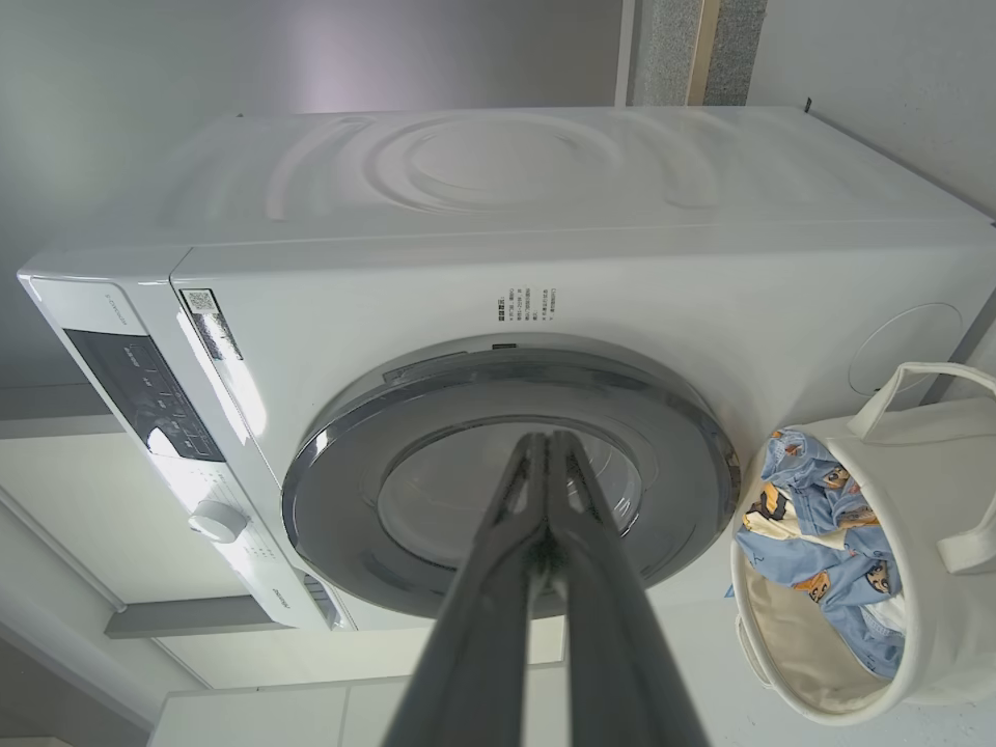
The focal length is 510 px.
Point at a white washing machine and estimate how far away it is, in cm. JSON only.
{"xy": [380, 288], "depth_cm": 39.8}
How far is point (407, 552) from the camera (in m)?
0.64
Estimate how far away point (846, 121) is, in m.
0.68
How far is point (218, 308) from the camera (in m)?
0.40
